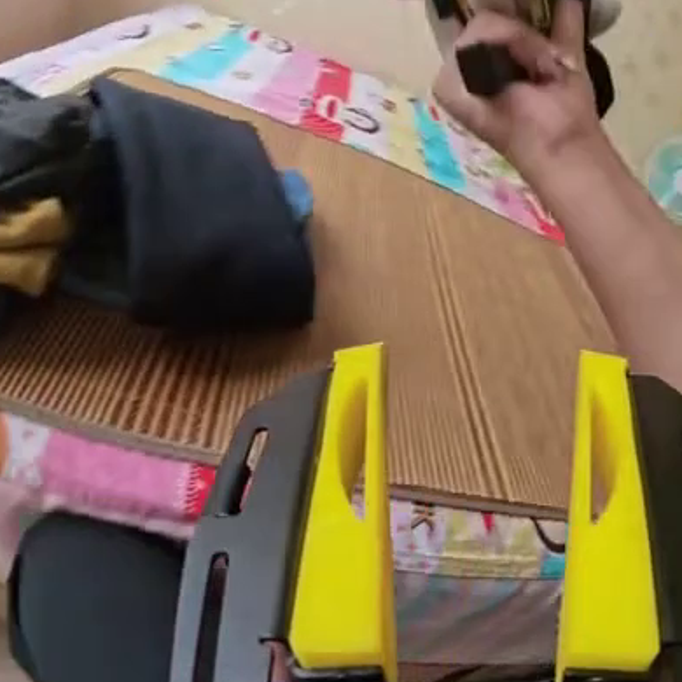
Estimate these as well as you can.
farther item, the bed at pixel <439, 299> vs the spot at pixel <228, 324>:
the bed at pixel <439, 299>
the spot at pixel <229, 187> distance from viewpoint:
480 millimetres
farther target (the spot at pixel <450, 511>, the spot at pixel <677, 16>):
the spot at pixel <677, 16>
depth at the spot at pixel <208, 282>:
411 millimetres
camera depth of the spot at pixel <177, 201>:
432 millimetres
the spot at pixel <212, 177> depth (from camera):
480 millimetres
